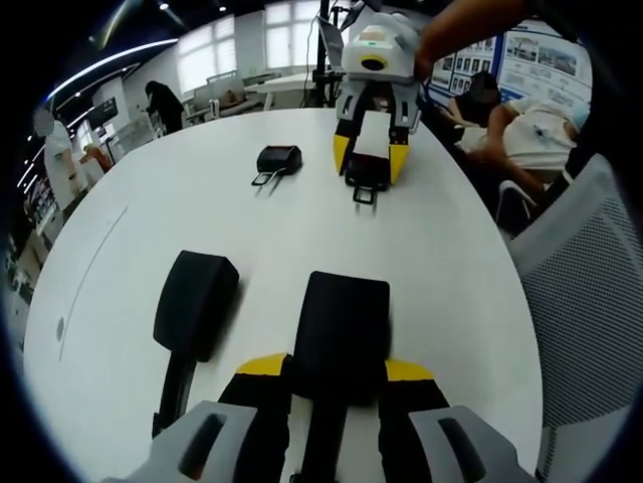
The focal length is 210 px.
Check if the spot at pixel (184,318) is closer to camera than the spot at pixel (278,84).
Yes.
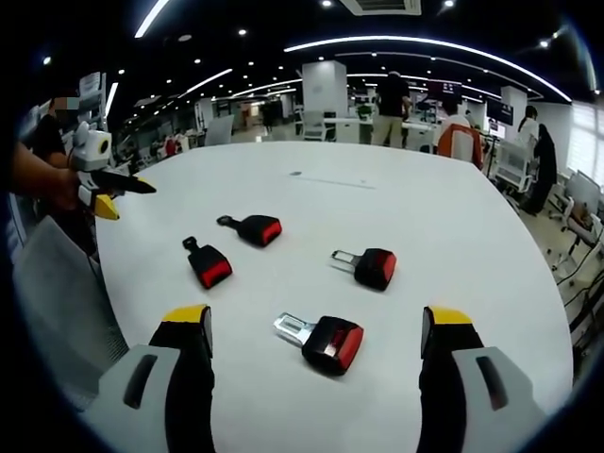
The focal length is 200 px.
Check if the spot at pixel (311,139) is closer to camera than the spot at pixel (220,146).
No.
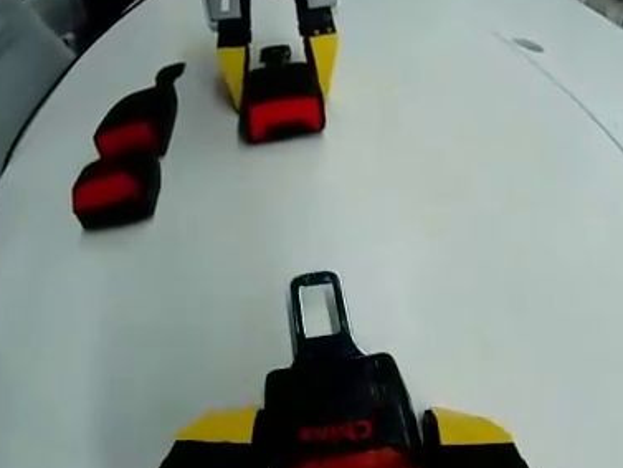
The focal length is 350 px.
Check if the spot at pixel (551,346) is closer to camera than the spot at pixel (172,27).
Yes.
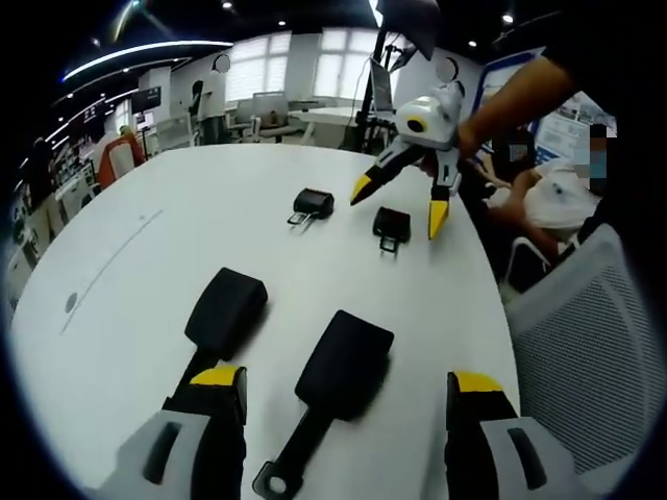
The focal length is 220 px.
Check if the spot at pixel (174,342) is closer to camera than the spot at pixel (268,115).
Yes.
